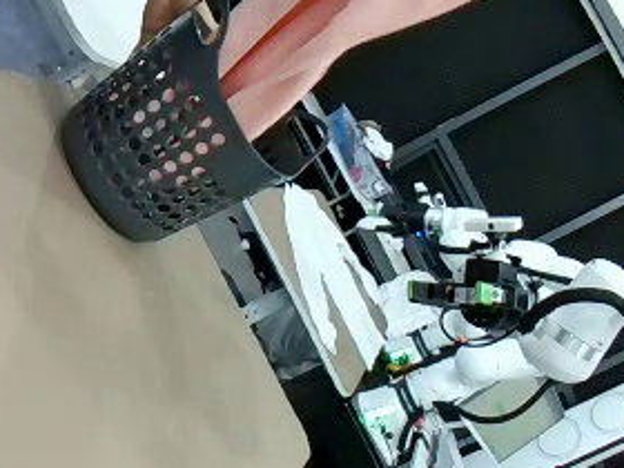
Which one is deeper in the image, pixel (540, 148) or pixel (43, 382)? Pixel (540, 148).
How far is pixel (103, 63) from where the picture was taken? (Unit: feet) 3.9 ft.
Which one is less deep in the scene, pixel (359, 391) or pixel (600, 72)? Pixel (359, 391).
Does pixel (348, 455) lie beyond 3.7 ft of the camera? Yes.
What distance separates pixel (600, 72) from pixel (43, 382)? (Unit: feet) 14.7 ft.
